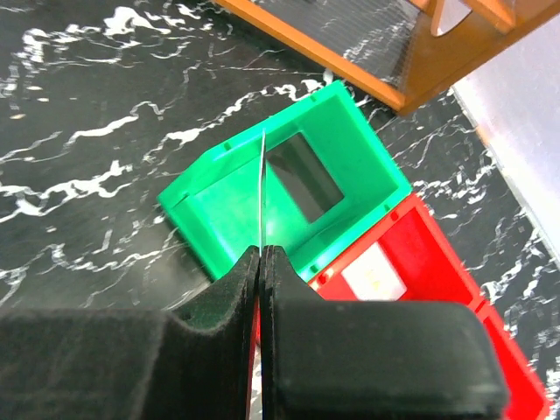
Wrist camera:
When the green bin at (219, 201) and the dark card at (302, 175) are compared, the object closer to the robot's fingertips is the green bin.
The dark card at (302, 175) is the target; the vertical direction the pale card at (376, 276) needs to travel in the image is up.
The pale card at (376, 276) reaches the red bin at (437, 254) after moving, by the camera's directions, 4.2 cm right, 2.9 cm up and 5.1 cm back.
